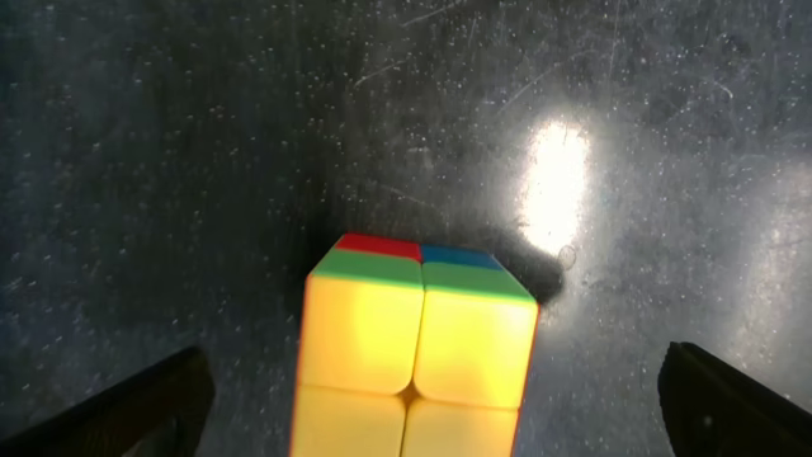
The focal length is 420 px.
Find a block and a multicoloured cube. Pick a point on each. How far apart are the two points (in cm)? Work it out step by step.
Block: pixel (480, 309), depth ~ 8.8 cm
Multicoloured cube: pixel (421, 315), depth ~ 8.9 cm
Gap in the image plane ~ 1.2 cm
Depth gap = 8.9 - 8.8 = 0.1 cm
Straight-line distance = sqrt(gap in the image plane**2 + depth gap**2) = sqrt(1.2**2 + 0.1**2) = 1.2 cm
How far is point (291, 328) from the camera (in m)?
0.14
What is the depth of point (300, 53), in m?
0.13
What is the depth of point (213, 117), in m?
0.13
